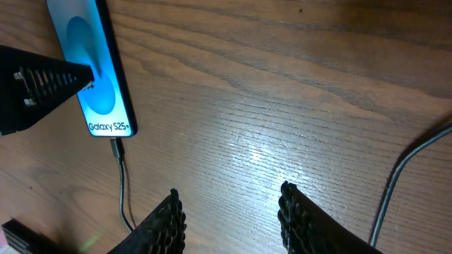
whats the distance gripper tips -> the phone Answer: Around 9.4 inches to the phone.
